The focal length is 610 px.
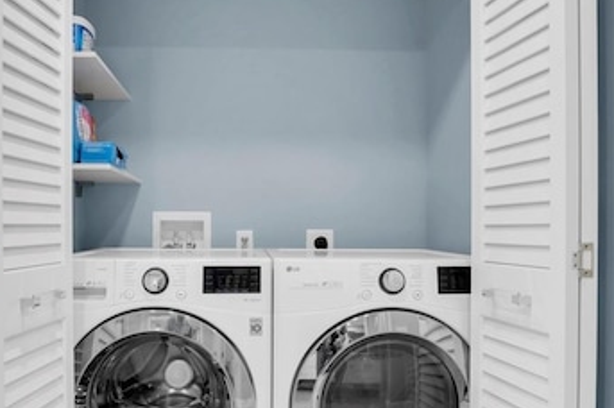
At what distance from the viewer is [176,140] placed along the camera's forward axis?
268cm

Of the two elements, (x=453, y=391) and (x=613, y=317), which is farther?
(x=453, y=391)

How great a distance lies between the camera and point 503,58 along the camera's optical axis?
1.71 meters

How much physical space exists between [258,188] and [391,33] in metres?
0.91

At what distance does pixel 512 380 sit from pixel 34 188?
52.0 inches

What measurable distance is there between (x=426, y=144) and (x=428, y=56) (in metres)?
0.38

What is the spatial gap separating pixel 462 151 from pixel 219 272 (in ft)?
3.57

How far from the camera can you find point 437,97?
267 centimetres

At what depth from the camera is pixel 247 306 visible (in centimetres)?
184

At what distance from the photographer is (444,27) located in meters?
2.58

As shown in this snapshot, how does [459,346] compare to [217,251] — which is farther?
[217,251]

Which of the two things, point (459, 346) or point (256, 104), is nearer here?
point (459, 346)

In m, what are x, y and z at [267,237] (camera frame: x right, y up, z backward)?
(-0.18, -0.15, -2.72)

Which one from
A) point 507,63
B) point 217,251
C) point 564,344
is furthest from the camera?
point 217,251

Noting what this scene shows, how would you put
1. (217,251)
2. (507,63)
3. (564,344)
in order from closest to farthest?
(564,344) < (507,63) < (217,251)

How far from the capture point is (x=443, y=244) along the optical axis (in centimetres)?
255

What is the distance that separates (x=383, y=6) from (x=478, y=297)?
1.51 metres

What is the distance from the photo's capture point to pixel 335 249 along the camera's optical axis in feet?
8.73

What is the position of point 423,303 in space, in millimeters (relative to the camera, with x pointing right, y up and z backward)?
(349, -303, -1879)

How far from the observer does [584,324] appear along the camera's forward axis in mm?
1429

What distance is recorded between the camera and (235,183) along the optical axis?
2.71 metres

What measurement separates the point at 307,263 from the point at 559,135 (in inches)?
31.3

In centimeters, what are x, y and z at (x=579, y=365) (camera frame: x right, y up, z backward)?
(61, -37, -143)
